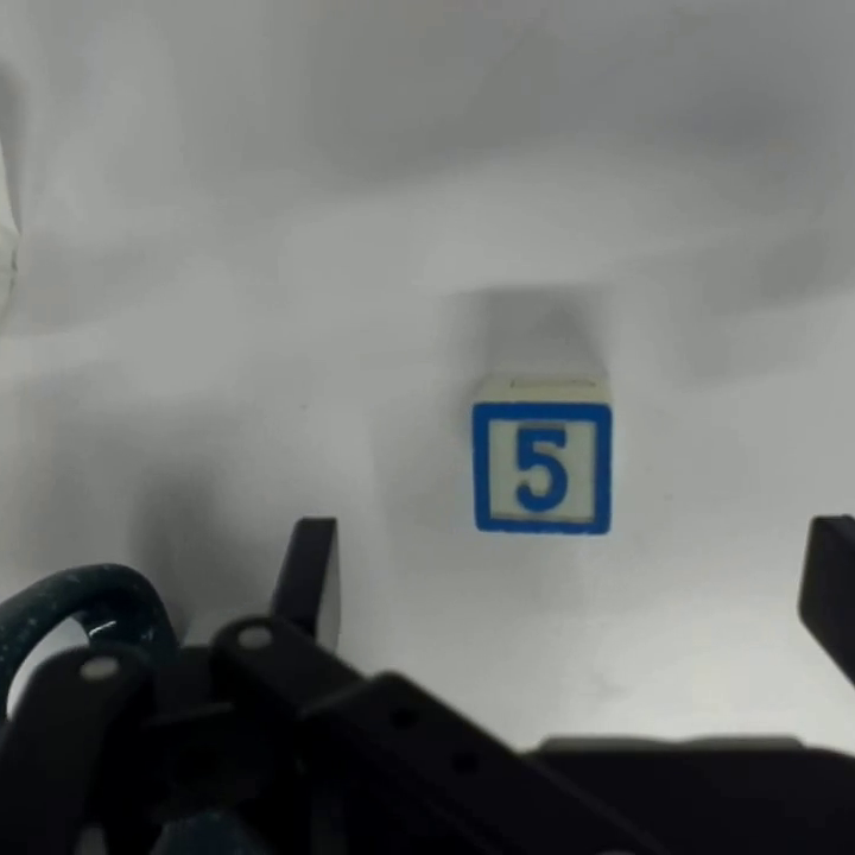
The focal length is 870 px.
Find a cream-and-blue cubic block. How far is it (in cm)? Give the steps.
Position in the image: (542, 417)
Endpoints: (473, 455), (610, 455)
Size in pixels = 610 - 473 = 137 px
Actual size ~ 2.9 cm
Depth = focal length * actual size / size in pixels = 870 * 2.9 / 137 = 18.4 cm
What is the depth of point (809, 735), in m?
0.22
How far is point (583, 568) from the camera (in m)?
0.22
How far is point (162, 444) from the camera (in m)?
0.24
